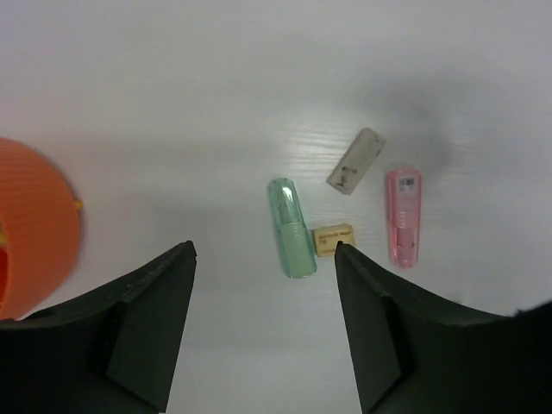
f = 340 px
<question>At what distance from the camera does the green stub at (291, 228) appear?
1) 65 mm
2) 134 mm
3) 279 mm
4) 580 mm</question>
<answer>3)</answer>
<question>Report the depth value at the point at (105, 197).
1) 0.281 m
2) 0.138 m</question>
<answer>1)</answer>
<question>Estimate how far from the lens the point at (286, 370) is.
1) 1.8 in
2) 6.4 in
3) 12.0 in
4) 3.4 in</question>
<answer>3)</answer>
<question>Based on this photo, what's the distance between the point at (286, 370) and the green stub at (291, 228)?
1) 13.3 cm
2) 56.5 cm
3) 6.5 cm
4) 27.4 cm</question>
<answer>1)</answer>
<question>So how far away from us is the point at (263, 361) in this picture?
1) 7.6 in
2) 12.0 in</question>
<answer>2)</answer>
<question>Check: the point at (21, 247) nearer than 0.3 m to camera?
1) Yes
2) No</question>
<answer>1)</answer>
